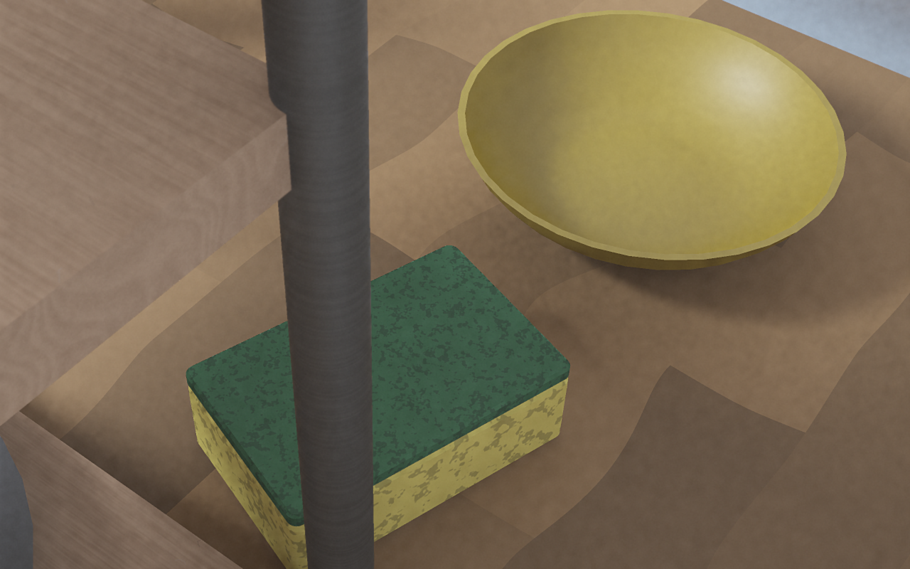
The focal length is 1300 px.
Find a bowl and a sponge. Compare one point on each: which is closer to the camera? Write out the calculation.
Bowl: at (651, 139), depth ≈ 56.3 cm
Sponge: at (429, 400), depth ≈ 41.5 cm
Compare the depths: 41.5 < 56.3
Closer: sponge
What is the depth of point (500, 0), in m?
0.638
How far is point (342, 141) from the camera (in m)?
0.231
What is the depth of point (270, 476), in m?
0.392
